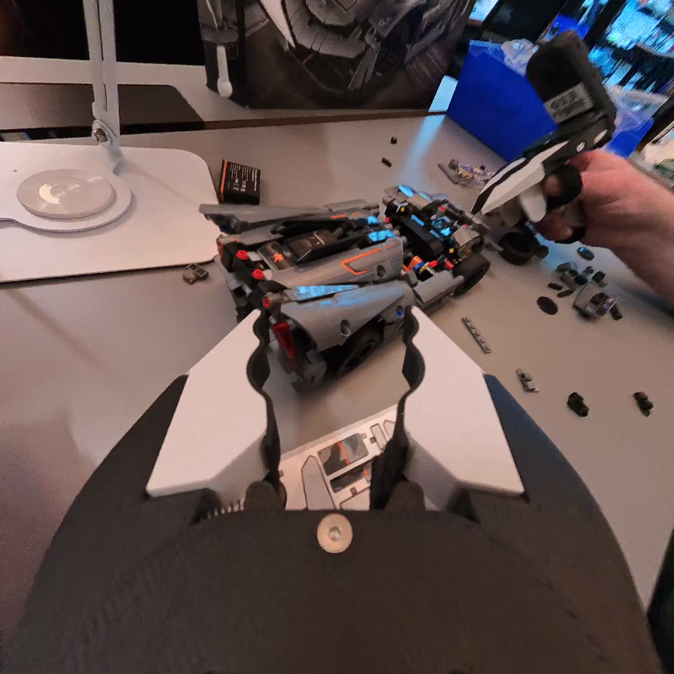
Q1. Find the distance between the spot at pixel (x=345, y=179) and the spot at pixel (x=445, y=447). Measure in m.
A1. 0.371 m

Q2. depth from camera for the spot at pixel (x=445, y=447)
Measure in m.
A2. 0.068 m

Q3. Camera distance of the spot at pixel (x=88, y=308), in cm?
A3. 19.7 cm

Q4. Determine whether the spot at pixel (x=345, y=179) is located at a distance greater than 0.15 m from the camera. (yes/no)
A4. Yes

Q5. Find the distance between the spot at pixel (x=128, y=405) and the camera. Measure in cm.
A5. 17.2 cm

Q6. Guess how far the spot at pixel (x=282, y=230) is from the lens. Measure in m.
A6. 0.168 m

